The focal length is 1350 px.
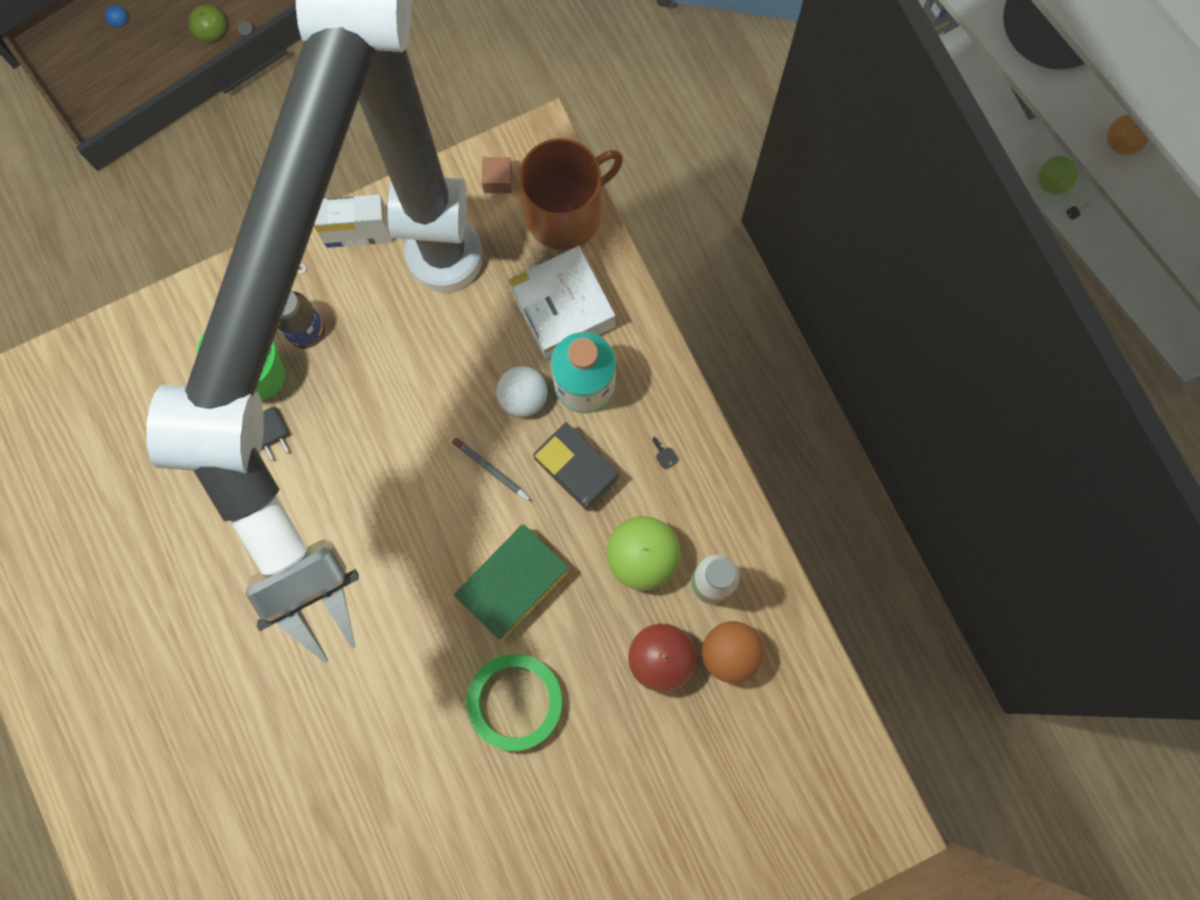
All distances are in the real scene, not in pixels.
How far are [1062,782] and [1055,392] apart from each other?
1.04 m

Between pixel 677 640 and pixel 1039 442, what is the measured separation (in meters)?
0.54

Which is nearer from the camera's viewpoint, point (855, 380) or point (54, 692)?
point (54, 692)

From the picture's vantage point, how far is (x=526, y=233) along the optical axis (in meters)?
1.58

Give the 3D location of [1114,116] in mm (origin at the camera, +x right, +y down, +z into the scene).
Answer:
(866, -561, 2277)

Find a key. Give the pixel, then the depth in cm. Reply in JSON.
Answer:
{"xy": [665, 455], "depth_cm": 153.0}

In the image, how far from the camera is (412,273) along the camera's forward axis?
155.2 centimetres

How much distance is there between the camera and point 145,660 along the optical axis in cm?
149.4

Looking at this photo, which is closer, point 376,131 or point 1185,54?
point 376,131

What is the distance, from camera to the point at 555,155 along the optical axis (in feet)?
4.99

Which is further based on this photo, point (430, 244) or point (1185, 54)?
point (1185, 54)

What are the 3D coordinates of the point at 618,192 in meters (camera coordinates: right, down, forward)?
(0.034, -0.476, 2.500)

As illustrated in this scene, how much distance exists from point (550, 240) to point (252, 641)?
561 millimetres

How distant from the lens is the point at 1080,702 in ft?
6.32

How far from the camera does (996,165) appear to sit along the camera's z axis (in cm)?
141.7

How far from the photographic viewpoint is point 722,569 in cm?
138.1

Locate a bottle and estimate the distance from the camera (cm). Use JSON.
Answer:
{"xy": [714, 579], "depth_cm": 137.9}

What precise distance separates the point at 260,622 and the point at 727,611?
576 millimetres

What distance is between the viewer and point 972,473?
1917mm
